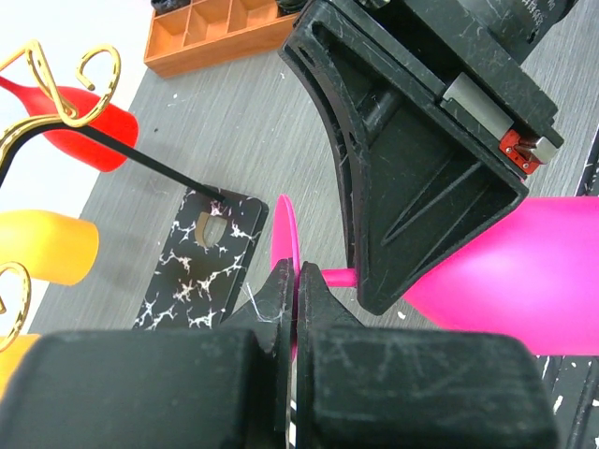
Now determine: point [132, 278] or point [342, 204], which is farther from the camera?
Point [132, 278] lies farther out.
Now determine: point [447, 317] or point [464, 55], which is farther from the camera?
Point [447, 317] lies farther out.
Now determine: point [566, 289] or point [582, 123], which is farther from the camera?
Point [582, 123] lies farther out.
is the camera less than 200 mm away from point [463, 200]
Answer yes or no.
Yes
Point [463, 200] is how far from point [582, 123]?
Straight line: 328 mm.
